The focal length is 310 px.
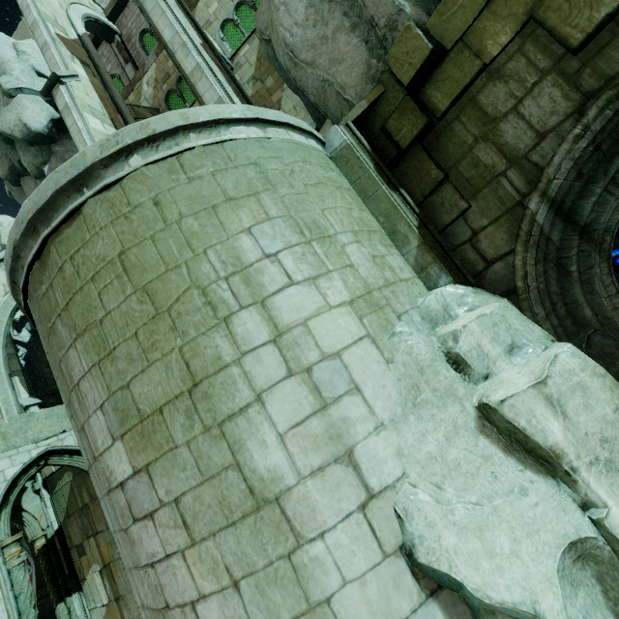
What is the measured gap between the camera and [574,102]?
11.7 ft

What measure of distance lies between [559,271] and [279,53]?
6.06 m

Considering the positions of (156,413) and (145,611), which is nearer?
(156,413)

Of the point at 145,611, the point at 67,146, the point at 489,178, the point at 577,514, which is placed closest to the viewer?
the point at 577,514

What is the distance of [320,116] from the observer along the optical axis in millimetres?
7340

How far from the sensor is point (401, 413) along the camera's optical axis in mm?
2758

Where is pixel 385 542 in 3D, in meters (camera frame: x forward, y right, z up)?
(2.38, 0.59, -1.79)

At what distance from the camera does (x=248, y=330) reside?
111 inches

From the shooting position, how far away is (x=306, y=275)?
3.11 metres

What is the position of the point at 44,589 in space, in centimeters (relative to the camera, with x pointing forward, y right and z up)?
(1548, -1328, -1400)

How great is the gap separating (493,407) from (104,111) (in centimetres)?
1478

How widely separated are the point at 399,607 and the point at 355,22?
7.30 m

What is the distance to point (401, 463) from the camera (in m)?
2.59

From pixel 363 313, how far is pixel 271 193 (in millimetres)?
1667

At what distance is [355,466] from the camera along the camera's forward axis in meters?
2.55

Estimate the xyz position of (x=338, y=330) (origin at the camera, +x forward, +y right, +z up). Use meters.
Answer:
(2.95, 0.28, -0.20)

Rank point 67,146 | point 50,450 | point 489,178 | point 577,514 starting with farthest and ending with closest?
point 67,146, point 50,450, point 489,178, point 577,514

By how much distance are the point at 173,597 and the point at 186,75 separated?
1040 cm

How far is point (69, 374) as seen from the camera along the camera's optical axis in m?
3.36

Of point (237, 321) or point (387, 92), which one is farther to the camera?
point (387, 92)

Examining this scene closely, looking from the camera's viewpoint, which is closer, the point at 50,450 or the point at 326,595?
the point at 326,595

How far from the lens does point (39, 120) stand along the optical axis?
627 inches

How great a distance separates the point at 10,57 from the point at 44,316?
23865mm
